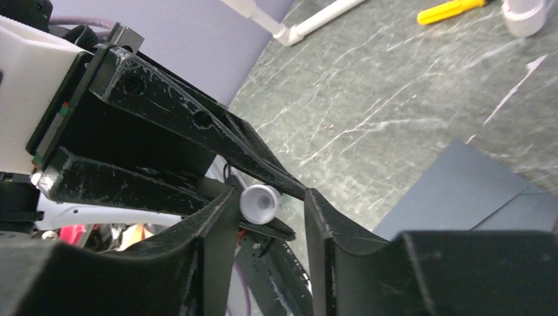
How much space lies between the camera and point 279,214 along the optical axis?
0.544m

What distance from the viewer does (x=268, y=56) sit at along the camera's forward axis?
0.685 metres

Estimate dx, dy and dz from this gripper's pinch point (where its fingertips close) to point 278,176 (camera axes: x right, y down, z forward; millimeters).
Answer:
(3, -8, 6)

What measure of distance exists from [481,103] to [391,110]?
0.387 ft

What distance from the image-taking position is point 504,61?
357 millimetres

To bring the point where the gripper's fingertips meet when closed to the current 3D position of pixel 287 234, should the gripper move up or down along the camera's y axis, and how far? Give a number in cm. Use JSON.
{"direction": "down", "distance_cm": 2.6}

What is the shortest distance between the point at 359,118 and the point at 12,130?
0.438 m

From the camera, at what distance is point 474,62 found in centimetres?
37.9

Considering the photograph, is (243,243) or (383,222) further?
(243,243)

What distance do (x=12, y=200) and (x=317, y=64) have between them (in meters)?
0.525

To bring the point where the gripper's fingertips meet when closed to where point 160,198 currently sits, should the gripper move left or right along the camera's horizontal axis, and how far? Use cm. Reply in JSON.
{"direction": "left", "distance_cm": 5.4}

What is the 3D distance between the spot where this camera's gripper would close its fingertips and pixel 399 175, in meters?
0.312

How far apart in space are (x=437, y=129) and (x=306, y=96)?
10.11 inches

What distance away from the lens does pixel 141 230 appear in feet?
2.611

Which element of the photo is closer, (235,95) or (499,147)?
(499,147)

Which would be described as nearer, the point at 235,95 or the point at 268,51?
the point at 268,51

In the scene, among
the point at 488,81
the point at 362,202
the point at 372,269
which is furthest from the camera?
the point at 362,202

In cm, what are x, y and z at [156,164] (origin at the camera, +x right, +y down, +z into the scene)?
(-6.9, 0.4, 15.5)

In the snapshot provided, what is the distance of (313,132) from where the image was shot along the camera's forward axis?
1.759ft

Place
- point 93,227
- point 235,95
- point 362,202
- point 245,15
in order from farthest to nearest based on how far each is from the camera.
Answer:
point 93,227 → point 235,95 → point 245,15 → point 362,202

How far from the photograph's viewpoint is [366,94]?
1.572 ft

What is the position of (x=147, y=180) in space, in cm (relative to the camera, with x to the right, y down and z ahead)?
(-6.4, 1.1, 13.3)

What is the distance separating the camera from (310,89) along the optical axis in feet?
1.857

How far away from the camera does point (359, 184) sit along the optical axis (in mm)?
449

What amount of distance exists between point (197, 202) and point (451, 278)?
0.132m

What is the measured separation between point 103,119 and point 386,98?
416 mm

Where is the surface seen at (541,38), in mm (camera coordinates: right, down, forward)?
(307, -141, 337)
